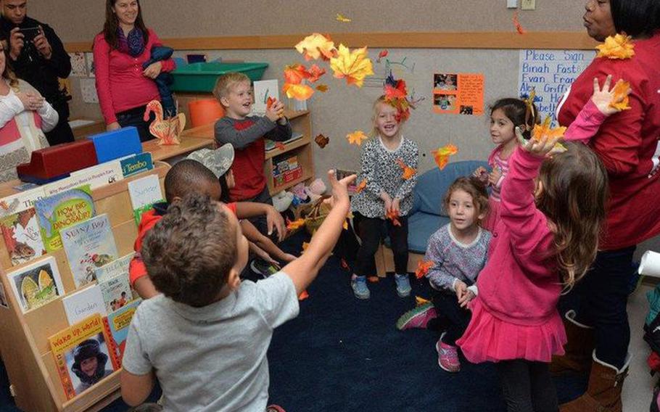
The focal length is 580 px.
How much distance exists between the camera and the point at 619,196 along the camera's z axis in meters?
2.19

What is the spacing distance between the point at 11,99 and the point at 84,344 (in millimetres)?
1329

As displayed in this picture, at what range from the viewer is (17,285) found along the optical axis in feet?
7.56

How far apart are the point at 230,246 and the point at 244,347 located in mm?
262

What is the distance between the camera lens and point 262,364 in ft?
4.85

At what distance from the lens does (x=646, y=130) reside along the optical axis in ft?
6.94

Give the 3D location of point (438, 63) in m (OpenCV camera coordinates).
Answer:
(0.72, -0.95, 3.82)

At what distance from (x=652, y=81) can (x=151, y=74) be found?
2982 mm

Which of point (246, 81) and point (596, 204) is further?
point (246, 81)

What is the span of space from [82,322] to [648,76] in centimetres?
246

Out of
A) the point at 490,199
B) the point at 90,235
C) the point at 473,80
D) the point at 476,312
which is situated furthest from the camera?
the point at 473,80

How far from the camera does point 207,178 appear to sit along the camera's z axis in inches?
85.9

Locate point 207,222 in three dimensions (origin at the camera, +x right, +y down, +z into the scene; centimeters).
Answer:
(-28, 4, 130)

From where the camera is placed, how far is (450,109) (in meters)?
3.89

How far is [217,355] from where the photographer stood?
1.37 metres

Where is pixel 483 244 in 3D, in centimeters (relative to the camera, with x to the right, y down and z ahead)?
(75, 19, 281)

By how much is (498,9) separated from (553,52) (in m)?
0.43

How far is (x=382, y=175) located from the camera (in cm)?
347

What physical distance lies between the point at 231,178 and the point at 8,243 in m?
0.97

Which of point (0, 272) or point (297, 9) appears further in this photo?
point (297, 9)

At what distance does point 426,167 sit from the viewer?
414 cm

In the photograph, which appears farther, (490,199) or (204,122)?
(204,122)

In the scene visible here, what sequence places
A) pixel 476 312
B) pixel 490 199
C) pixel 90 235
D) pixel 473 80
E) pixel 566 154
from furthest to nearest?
pixel 473 80 > pixel 490 199 > pixel 90 235 > pixel 476 312 > pixel 566 154
